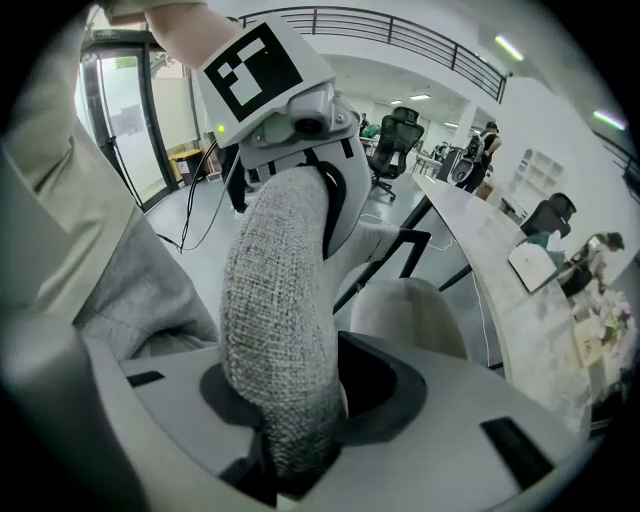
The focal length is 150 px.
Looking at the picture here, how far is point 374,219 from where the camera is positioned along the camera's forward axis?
156.4cm

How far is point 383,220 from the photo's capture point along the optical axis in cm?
156.5

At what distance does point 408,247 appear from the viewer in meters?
1.338

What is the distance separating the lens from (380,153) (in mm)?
1486

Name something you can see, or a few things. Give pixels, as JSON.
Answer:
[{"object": "cream seat", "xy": [404, 316]}, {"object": "long white table", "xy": [500, 289]}]

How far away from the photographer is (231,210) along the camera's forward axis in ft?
4.960
